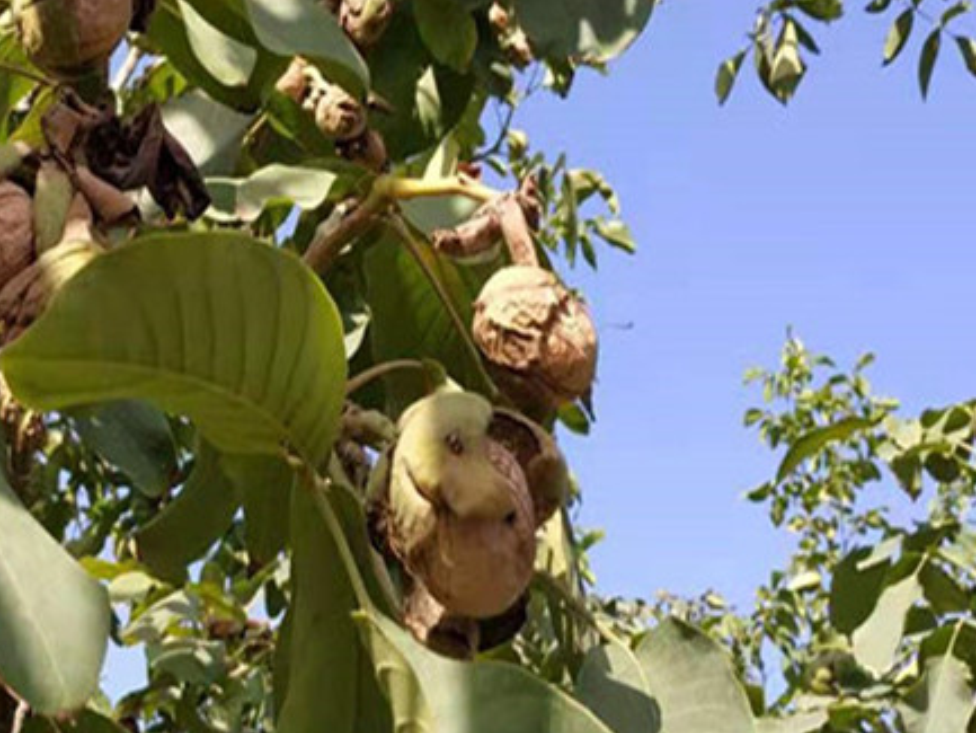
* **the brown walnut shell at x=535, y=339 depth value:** 64 centimeters
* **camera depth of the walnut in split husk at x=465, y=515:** 58 centimeters
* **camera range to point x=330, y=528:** 59 centimeters
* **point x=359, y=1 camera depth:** 98 centimeters
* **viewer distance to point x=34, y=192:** 65 centimeters
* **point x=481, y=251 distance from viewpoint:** 68 centimeters
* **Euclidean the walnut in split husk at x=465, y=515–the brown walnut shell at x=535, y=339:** 8 centimeters
